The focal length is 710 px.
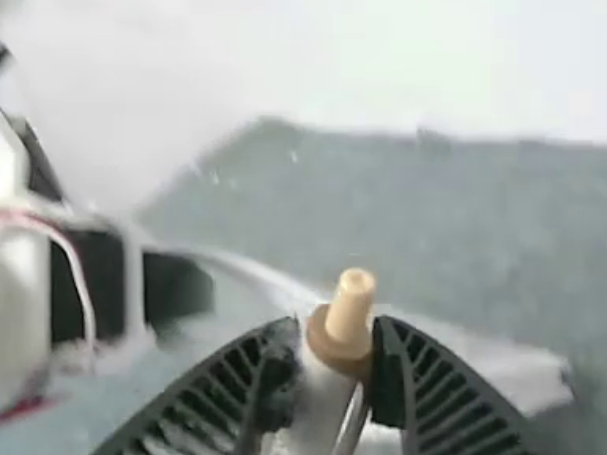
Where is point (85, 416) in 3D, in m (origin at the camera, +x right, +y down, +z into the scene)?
(-0.142, 0.124, 0.497)

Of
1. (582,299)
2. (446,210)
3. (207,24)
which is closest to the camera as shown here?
(582,299)

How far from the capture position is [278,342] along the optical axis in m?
0.122

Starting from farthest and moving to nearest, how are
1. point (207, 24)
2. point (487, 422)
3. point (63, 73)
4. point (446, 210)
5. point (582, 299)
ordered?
point (63, 73), point (207, 24), point (446, 210), point (582, 299), point (487, 422)

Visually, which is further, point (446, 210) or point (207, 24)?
point (207, 24)

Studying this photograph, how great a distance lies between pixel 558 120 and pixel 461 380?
0.476 meters

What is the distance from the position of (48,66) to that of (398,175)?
71.9 cm

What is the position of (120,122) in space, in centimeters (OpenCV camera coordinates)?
(-26.4, -15.4, 106.3)

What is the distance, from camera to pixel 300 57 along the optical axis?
710 millimetres

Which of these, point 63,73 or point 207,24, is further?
point 63,73

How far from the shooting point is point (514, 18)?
51.5cm

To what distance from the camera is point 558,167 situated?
49.9 centimetres

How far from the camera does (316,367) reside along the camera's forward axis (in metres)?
0.120

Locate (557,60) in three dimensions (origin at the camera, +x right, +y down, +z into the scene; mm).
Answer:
(189, -125, 511)

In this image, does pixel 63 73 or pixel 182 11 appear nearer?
pixel 182 11

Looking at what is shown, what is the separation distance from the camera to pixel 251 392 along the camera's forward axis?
11.0cm

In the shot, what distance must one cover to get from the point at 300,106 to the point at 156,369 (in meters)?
0.355

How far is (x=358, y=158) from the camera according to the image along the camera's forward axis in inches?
24.76

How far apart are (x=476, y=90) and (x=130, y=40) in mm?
496

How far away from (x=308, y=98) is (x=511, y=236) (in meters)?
0.340

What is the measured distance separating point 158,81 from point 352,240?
0.490m

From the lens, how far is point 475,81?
0.576m

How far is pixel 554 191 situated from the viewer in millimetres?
481
